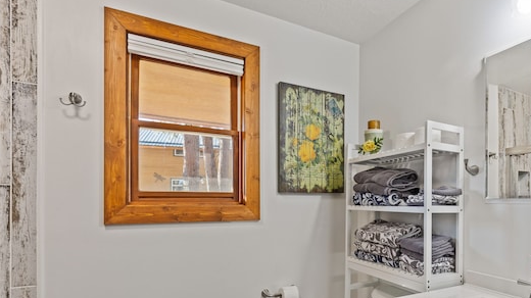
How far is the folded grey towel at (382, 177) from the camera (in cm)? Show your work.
Opposite edges: (353, 176), (418, 178)
True span ≈ 35.0 cm
Span in pixels = √((418 - 353)² + (178 - 176)²) = 65 px
Focal length ≈ 310 px
Distance = focal length · true span / span in pixels = 310 · 35.0 / 65 = 166.9 cm
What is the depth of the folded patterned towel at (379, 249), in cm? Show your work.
Opposite edges: (353, 245), (399, 254)
True span ≈ 26.1 cm
Span in pixels = √((399 - 353)² + (254 - 245)²) = 47 px
Distance = focal length · true span / span in pixels = 310 · 26.1 / 47 = 172.1 cm
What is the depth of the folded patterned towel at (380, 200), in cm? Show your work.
Opposite edges: (352, 199), (407, 200)
True span ≈ 30.5 cm
Span in pixels = √((407 - 352)² + (200 - 199)²) = 55 px
Distance = focal length · true span / span in pixels = 310 · 30.5 / 55 = 171.9 cm
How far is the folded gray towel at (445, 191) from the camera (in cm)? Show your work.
Opposite edges: (432, 190), (462, 191)
True span ≈ 14.3 cm
Span in pixels = √((462 - 432)² + (191 - 190)²) = 30 px
Distance = focal length · true span / span in pixels = 310 · 14.3 / 30 = 147.8 cm
